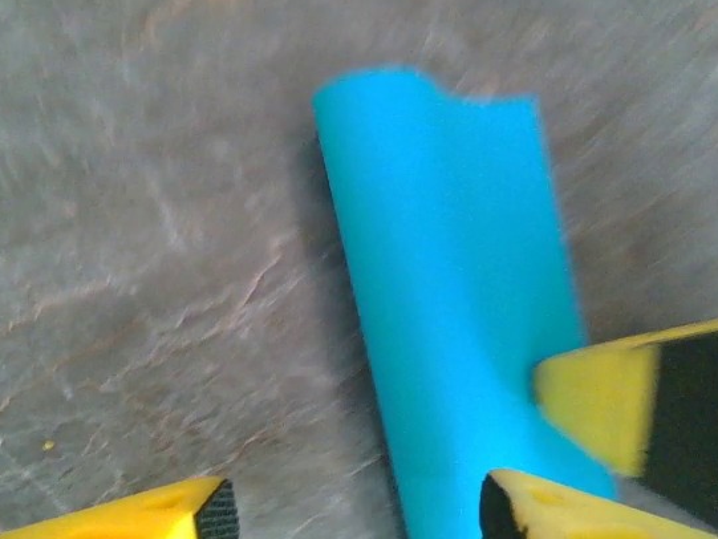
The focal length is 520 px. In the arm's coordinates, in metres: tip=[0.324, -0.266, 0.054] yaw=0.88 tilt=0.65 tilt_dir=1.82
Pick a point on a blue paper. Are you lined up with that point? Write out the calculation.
Blue paper: at (439, 179)
Where the gripper would land if lowered straight down: (281, 452)
Error right in the picture ≈ 0.046 m
Error up in the picture ≈ 0.074 m
Picture right, in the arm's axes = (cos(yaw), sin(yaw)) = (cos(0.88), sin(0.88)) = (0.637, 0.771)
Picture up, in the arm's axes = (-sin(yaw), cos(yaw)) = (-0.771, 0.637)
Move = error right · picture right + error up · picture up = 0.046 · (0.637, 0.771) + 0.074 · (-0.771, 0.637) = (-0.028, 0.083) m
New position = tip + move = (0.324, -0.266) + (-0.028, 0.083) = (0.296, -0.183) m
Distance to move = √((-0.028)² + 0.083²) = 0.088 m
Lined up (within 0.02 m)? 0.088 ≥ 0.02, so no
